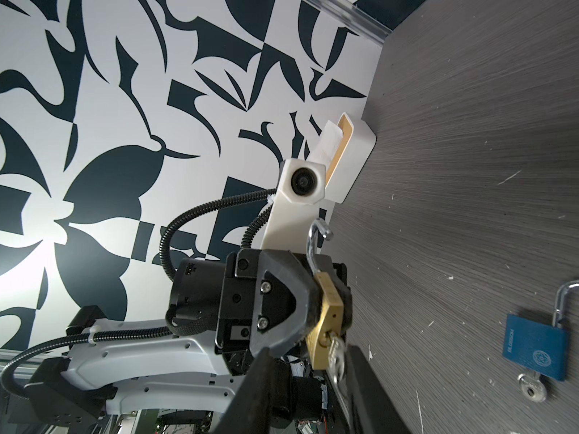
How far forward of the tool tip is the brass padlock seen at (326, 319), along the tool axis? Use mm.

Roughly 15 mm ahead of the tips.

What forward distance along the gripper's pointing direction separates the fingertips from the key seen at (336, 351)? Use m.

Roughly 0.006 m.

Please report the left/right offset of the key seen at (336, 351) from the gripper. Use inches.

Something like 0.5 in to the right.

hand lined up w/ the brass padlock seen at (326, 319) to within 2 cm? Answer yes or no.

yes

